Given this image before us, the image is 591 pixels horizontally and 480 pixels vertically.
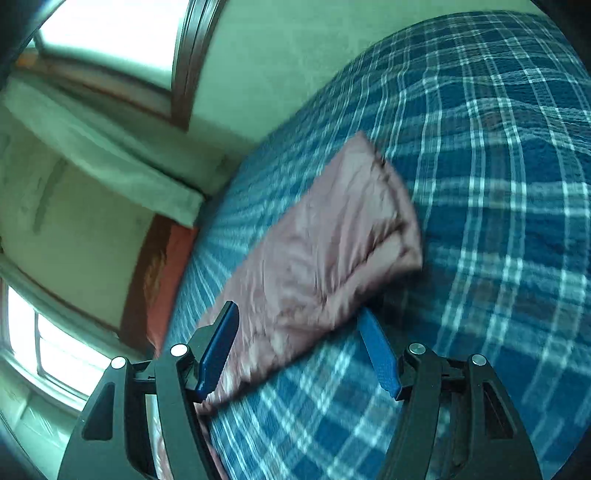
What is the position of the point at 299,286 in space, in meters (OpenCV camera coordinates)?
(0.001, 0.023, 0.130)

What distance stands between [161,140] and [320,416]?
0.944 metres

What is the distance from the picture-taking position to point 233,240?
39.4cm

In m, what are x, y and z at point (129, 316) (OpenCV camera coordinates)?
(-1.372, 0.565, 1.405)

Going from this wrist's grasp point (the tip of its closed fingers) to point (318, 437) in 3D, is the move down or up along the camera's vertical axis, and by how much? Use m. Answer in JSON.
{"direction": "down", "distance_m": 0.063}

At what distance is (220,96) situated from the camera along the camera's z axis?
0.497 meters

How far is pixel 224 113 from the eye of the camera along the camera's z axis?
57.3cm

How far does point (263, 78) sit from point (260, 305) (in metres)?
0.498

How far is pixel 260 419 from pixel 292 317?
93 millimetres

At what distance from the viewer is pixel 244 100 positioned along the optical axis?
0.494m

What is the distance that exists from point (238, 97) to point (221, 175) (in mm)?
491

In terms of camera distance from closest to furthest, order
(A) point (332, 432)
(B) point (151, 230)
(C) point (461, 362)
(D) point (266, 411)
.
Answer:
(C) point (461, 362) < (A) point (332, 432) < (D) point (266, 411) < (B) point (151, 230)

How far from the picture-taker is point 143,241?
1.512m

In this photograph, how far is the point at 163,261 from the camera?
126.6cm

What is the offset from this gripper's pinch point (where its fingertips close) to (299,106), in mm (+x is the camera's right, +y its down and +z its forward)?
(3, -368, 331)

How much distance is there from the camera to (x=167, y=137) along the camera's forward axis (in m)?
0.699

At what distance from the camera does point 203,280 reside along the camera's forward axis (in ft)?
1.691

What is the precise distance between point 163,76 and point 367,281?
2.899 feet

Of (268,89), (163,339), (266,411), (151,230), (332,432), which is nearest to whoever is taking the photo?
(332,432)

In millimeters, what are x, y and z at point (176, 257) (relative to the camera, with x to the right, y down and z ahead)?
(-749, 61, 1254)

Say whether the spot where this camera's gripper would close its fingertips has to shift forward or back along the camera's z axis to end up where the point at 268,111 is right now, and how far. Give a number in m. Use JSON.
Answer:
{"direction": "forward", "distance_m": 0.385}

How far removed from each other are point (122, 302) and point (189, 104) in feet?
5.579

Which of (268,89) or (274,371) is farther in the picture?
(268,89)

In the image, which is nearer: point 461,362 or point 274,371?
point 461,362

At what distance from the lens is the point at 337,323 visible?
10.0 cm

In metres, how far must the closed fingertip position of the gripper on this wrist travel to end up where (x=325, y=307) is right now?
0.028
